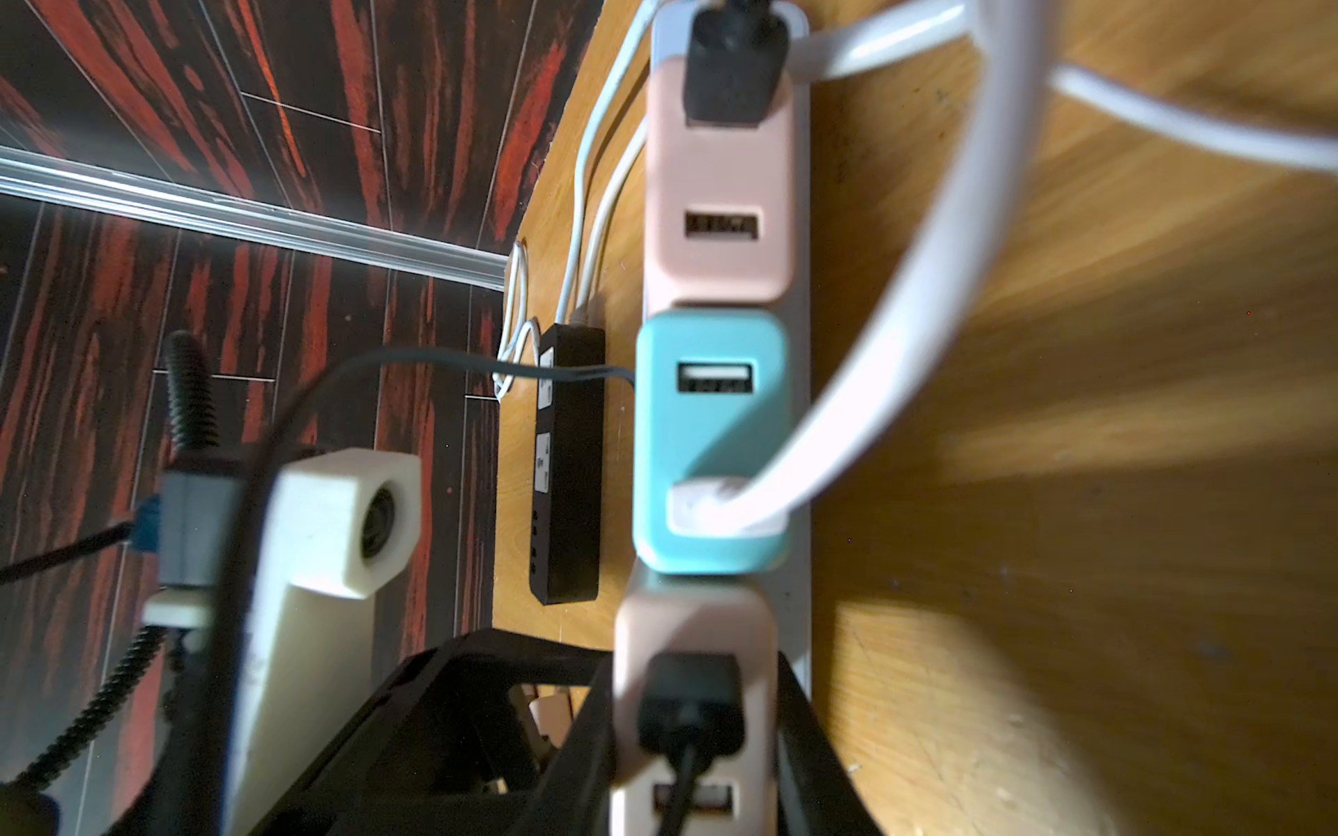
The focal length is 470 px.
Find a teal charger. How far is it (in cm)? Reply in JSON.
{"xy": [713, 355], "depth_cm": 7.9}
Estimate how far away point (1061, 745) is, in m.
0.080
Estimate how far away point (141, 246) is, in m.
0.558
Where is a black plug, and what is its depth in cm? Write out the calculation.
Position in the image: (690, 712)
Edge pixels: (640, 744), (742, 744)
Apparent size = 742 - 640 = 102 px
True size ≈ 1.5 cm
Depth = focal length · true size / apparent size = 470 · 1.5 / 102 = 6.9 cm
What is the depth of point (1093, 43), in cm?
8.1
